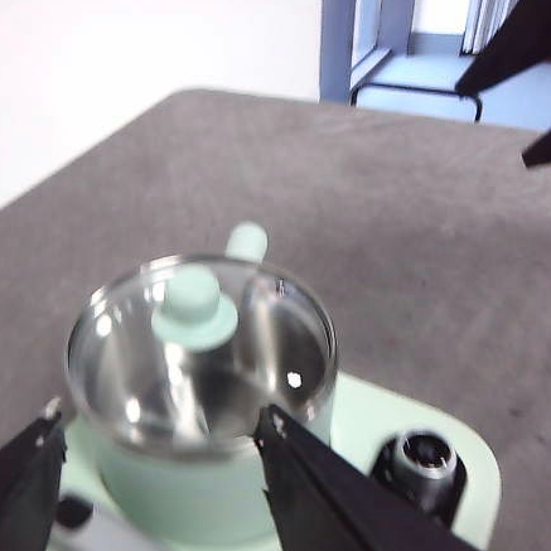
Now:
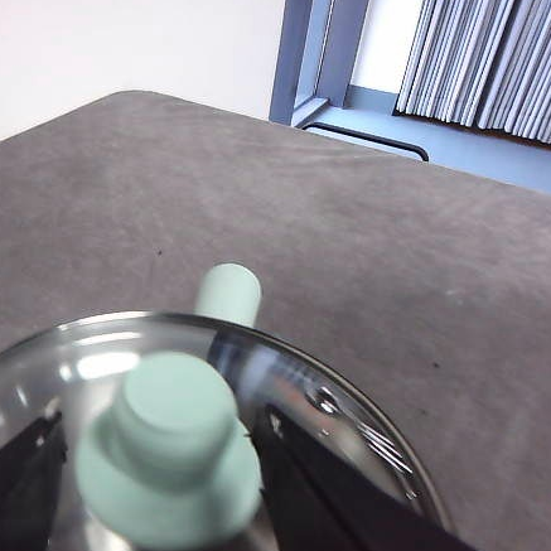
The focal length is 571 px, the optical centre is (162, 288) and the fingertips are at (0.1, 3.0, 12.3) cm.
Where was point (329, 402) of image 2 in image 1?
[282, 292]
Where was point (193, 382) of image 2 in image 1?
[200, 278]
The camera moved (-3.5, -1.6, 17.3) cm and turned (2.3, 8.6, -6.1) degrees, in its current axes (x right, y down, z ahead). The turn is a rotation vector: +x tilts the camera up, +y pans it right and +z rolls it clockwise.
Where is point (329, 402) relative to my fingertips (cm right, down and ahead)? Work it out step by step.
Match in image 1: (282, 292)
Lens distortion: small
Without the rotation = (282, 292) rotated by (-2.3, -8.6, 6.1) degrees = (193, 323)
Shift in x = 193 - 329 = -136 px
Pixels from centre = 193 - 162 = 31 px
Depth = (focal length · move right - pixels from centre · move ahead) / shift = (571 · (-3.5) - 31 · 17.3) / (-136) = (-1998.5 - 536.3) / (-136) = -2534.8 / (-136) = 18.6 cm
Right of the camera = (x - centre x) · depth / focal length = (329 - 162) · 18.6 / 571 = 5.4 cm
Down from the camera = (y - centre y) · depth / focal length = (402 - 288) · 18.6 / 571 = 3.7 cm
From the fingertips = (right, down, depth) - fingertips = (5.4, 3.7, 18.6) - (0.1, 3.0, 12.3) = (5.3, 0.7, 6.3) cm
Between the fingers? no
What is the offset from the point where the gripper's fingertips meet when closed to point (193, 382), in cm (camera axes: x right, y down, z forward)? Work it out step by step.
Match in image 1: (200, 278)
Lens distortion: small
Without the rotation = (200, 278) rotated by (-2.3, -8.6, 6.1) degrees = (114, 300)
Shift in y = 300 - 382 = -82 px
Pixels from centre = 300 - 288 = 12 px
Depth = (focal length · move down - pixels from centre · move ahead) / shift = (571 · (-1.6) - 12 · 17.3) / (-82) = (-913.6 - 207.6) / (-82) = -1121.2 / (-82) = 13.7 cm
Right of the camera = (x - centre x) · depth / focal length = (193 - 162) · 13.7 / 571 = 0.7 cm
Down from the camera = (y - centre y) · depth / focal length = (382 - 288) · 13.7 / 571 = 2.3 cm
From the fingertips = (right, down, depth) - fingertips = (0.7, 2.3, 13.7) - (0.1, 3.0, 12.3) = (0.6, -0.7, 1.4) cm
Between the fingers? no
